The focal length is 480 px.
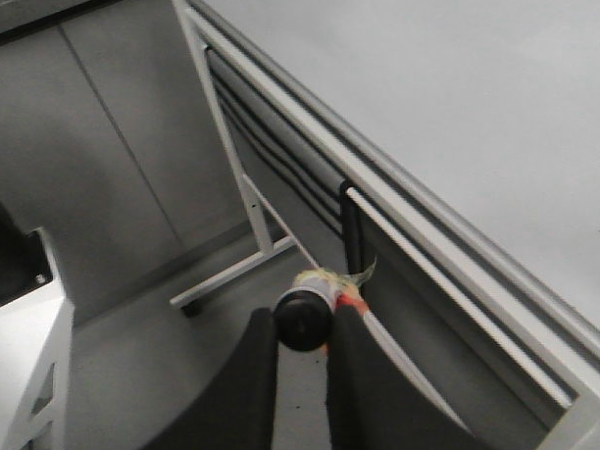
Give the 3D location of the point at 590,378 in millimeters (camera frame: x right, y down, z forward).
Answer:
(195, 103, 324)

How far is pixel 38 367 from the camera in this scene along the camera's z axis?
475 millimetres

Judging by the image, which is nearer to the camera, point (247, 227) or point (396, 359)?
point (396, 359)

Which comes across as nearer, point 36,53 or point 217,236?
point 36,53

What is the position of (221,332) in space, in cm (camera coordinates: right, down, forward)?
(-21.2, 29.0, 130.5)

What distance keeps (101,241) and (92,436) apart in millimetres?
470

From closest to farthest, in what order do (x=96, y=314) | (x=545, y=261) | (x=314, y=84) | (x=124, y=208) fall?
(x=545, y=261)
(x=314, y=84)
(x=124, y=208)
(x=96, y=314)

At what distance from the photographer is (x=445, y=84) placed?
0.983 feet

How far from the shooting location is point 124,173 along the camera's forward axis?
3.457 ft

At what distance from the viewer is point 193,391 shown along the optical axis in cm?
121.6

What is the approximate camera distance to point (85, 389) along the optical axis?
4.146 feet

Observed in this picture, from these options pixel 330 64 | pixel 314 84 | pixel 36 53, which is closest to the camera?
pixel 330 64

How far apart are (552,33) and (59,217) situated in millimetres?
1056

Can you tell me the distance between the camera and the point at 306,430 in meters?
1.114

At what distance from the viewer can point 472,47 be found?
26.5 cm

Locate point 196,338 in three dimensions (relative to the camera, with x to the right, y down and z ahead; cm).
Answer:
(-27.8, 30.5, 130.6)

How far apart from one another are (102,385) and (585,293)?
1.246 meters

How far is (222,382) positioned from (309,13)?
1.287 ft

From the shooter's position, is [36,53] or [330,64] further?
[36,53]

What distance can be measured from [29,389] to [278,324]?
0.462 m

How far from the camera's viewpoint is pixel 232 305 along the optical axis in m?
1.354

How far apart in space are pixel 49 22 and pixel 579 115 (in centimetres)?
81.5

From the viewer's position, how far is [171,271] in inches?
53.60
